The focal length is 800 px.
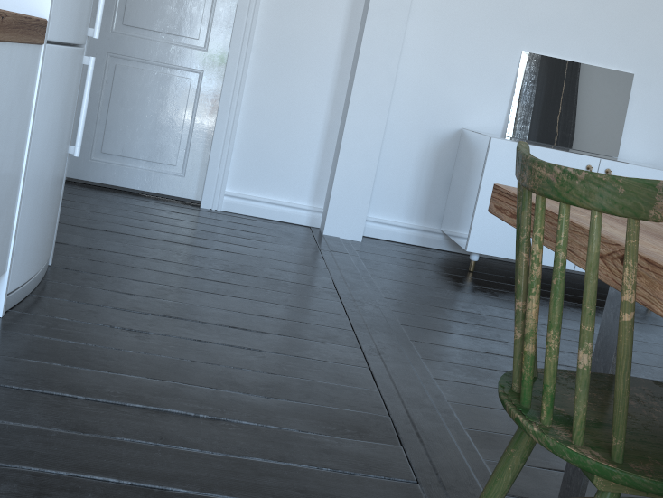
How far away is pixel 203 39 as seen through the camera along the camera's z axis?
14.5 feet

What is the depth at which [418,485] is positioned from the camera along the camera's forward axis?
1895mm

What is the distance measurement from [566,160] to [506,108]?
629 mm

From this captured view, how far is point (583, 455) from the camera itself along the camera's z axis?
1111mm

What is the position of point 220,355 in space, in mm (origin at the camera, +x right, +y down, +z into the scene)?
(-331, 315, 2406)

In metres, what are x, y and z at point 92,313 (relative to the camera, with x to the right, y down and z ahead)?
(-0.76, 0.20, 2.53)

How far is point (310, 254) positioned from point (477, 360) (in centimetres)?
130

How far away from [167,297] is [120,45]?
212 centimetres

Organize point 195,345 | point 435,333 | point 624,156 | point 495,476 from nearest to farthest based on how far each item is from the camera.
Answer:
point 495,476 < point 195,345 < point 435,333 < point 624,156

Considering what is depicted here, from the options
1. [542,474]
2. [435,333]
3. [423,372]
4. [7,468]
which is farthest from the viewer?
[435,333]

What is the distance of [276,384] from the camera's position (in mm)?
2286

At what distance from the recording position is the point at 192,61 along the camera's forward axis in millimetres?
4439

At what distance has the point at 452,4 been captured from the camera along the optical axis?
14.7 ft

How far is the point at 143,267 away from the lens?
3144 mm

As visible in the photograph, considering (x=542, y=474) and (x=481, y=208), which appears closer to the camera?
(x=542, y=474)

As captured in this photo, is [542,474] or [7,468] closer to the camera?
[7,468]

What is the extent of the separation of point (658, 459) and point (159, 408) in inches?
47.5

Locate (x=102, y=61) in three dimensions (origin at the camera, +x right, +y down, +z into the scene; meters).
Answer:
(-1.30, -1.06, 4.38)

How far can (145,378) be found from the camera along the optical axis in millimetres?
2139

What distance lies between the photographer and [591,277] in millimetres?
1066

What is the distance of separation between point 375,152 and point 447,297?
1.10 m

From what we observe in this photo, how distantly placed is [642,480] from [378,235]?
144 inches

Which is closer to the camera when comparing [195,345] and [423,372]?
[195,345]
